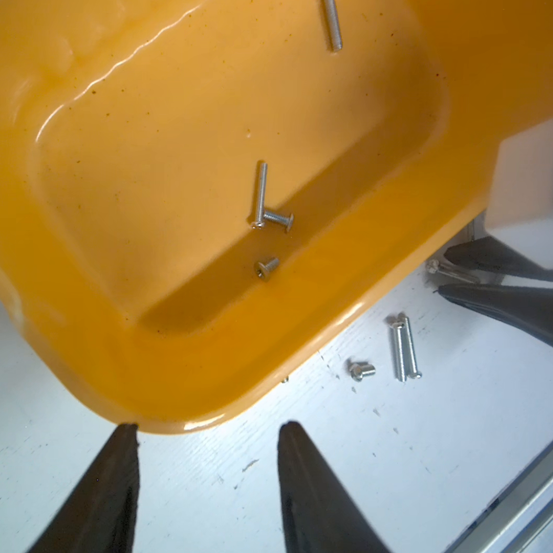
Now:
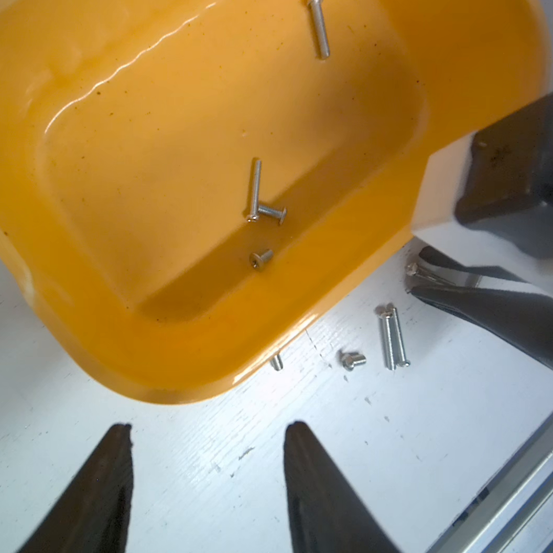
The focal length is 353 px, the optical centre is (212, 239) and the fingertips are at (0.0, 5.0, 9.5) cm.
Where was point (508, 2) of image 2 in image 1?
out of view
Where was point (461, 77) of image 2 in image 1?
[486, 71]
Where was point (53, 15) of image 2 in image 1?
[40, 12]
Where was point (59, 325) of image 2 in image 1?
[50, 352]
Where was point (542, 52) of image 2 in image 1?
out of view
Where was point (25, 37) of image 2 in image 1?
[9, 37]
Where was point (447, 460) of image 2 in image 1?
[457, 472]
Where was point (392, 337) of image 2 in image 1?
[403, 348]
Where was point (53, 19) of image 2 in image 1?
[39, 16]
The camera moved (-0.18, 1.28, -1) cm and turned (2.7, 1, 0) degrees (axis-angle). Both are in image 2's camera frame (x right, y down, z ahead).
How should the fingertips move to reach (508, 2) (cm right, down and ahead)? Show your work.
Match in image 1: out of view, so can't triangulate
Depth by eye ≈ 16.2 cm
Right of the camera ≈ 13.7 cm
Down from the camera ≈ -10.2 cm
From the fingertips = (right, down, depth) − fingertips = (13.7, -10.2, 16.2) − (0.0, 5.0, 9.5) = (13.7, -15.2, 6.7) cm
Between the fingers? no
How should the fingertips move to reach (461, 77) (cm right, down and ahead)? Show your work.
Match in image 1: (486, 71)
Lens distortion: small
Corrected for the turn = (486, 71) rotated by (-2.7, -1, 0) degrees = (471, 93)
Parallax in y = 93 − 77 = 16 px
Pixels from centre = 93 − 239 = -146 px
Depth = (focal length × move down − pixels from centre × move ahead) / parallax = (353 × 1.28 − (-146) × (-1)) / 16 = (451.84 − 146) / 16 = 305.84 / 16 = 19.1 cm
Right of the camera ≈ 13.5 cm
Down from the camera ≈ -8.2 cm
From the fingertips = (right, down, depth) − fingertips = (13.5, -8.2, 19.1) − (0.0, 5.0, 9.5) = (13.5, -13.2, 9.6) cm
Between the fingers? no
